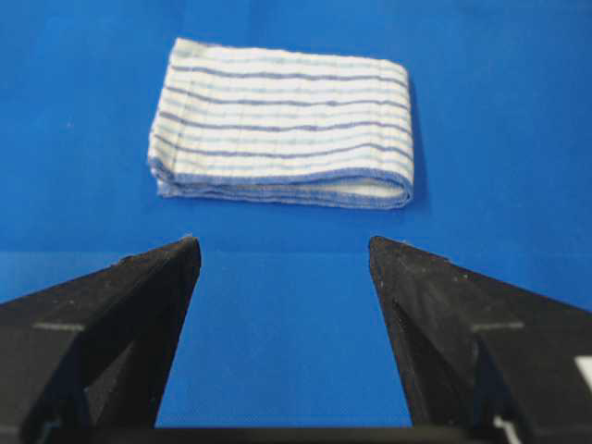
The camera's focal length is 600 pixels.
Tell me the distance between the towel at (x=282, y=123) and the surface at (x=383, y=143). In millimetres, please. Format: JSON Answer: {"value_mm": 74}
